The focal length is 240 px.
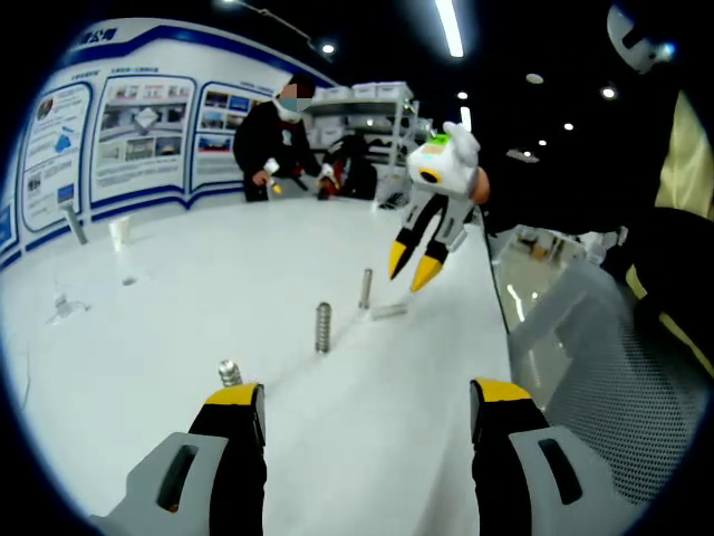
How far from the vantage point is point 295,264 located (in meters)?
0.457

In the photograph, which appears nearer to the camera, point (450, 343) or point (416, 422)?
point (416, 422)

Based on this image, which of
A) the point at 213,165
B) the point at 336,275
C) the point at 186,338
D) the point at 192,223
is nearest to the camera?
the point at 186,338

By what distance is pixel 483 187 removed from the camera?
0.859 ft

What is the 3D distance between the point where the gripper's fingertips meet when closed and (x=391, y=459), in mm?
88

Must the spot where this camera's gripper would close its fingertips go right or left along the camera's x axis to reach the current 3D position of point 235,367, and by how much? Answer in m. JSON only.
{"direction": "left", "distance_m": 0.091}

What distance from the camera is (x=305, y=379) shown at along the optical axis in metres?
0.206

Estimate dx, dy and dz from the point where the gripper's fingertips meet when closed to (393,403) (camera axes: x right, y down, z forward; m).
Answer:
(0.024, 0.060, 0.077)

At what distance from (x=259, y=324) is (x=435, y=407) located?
0.221 m

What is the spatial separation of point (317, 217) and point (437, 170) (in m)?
0.764

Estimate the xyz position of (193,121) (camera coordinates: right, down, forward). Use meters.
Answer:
(-1.494, -1.350, 1.353)

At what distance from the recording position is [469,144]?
0.664 feet

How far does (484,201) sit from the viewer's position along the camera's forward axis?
0.907 feet

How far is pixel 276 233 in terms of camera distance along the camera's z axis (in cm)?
64.3

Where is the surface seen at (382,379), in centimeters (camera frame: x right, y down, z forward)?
(1.9, 10.5, 21.9)

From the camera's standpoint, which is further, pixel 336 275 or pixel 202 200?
pixel 202 200

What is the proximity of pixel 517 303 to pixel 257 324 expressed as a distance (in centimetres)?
237.4

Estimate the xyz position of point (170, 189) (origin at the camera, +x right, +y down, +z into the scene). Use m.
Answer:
(-1.669, -0.734, 1.445)

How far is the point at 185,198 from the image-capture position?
1.630 m

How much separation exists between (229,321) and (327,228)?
0.550m

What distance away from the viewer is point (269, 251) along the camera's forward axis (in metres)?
0.503

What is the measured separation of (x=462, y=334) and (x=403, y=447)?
0.638 ft

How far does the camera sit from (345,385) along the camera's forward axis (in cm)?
20.6

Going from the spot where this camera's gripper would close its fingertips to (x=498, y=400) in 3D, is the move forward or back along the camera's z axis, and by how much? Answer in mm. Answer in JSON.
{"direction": "back", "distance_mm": 38}

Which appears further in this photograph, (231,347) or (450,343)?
(450,343)

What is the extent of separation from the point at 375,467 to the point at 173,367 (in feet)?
0.699

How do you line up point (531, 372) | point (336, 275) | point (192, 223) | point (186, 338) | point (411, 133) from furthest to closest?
point (411, 133) → point (192, 223) → point (336, 275) → point (531, 372) → point (186, 338)
